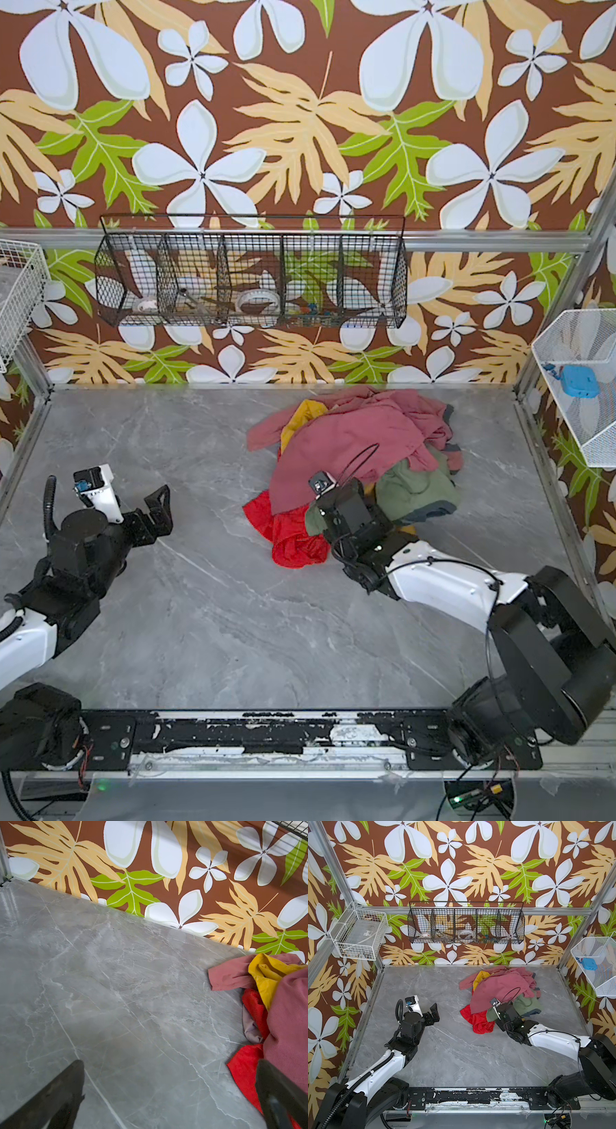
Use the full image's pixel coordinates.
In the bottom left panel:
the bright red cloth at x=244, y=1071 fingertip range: 241 millimetres.
